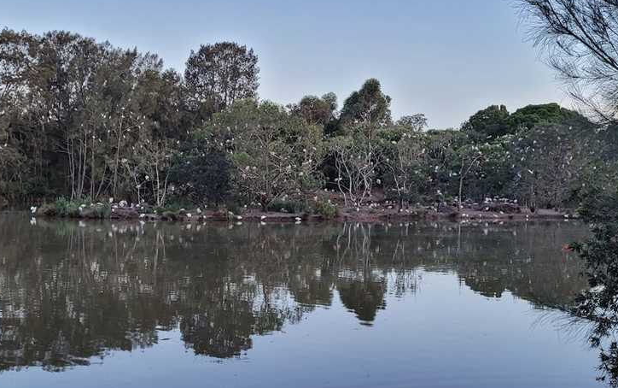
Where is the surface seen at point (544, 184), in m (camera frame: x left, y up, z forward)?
(-8.68, 0.36, 26.16)

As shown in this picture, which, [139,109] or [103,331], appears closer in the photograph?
[103,331]

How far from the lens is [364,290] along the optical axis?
9.50m

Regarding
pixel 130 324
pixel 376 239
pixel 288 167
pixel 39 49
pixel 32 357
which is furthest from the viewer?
pixel 39 49

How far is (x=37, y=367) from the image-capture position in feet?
18.1

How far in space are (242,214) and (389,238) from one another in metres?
6.15

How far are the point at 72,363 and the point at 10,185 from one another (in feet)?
86.8

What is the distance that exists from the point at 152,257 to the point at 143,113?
732 inches

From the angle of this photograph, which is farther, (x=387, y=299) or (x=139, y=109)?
(x=139, y=109)

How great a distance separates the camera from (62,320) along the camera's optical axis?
7033 mm

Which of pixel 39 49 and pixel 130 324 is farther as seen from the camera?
pixel 39 49

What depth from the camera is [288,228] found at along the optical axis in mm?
19091

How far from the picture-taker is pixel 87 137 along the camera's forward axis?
27.8 m

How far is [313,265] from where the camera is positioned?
11745 millimetres

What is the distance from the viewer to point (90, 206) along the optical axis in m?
21.2

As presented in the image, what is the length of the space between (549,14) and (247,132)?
20.2m

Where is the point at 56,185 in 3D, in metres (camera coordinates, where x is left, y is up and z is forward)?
(11.32, 0.36, 31.61)

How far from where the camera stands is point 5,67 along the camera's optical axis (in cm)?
2877

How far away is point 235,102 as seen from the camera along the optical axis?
26626mm

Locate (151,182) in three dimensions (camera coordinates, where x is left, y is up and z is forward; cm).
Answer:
(597, 44, 2672)

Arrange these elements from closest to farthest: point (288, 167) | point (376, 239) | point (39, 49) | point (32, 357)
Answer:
point (32, 357), point (376, 239), point (288, 167), point (39, 49)

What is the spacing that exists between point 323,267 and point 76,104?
1993cm

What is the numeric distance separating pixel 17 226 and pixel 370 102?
65.2 ft
